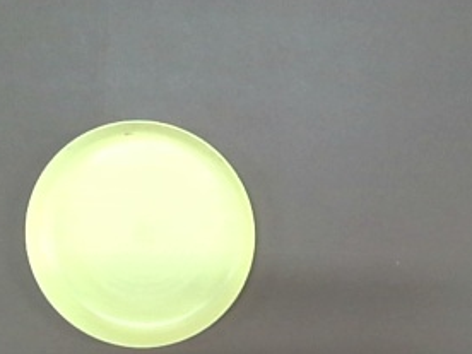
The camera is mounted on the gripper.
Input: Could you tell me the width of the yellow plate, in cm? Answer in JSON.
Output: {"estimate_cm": 18.7}
